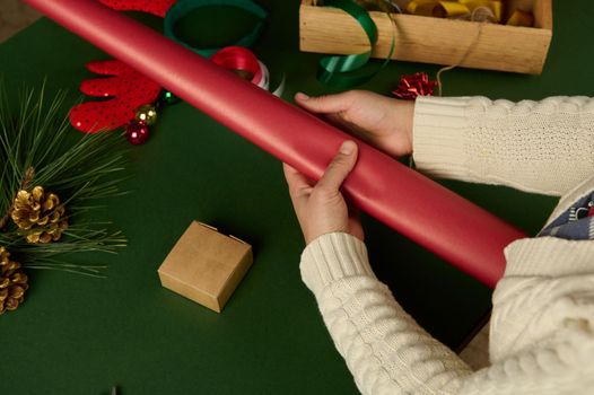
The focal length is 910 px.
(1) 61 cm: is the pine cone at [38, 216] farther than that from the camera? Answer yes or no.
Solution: Yes
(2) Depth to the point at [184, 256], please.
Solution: Approximately 108.2 cm
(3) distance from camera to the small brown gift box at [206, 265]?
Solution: Approximately 107.6 cm
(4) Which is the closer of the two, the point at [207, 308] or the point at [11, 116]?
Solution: The point at [207, 308]
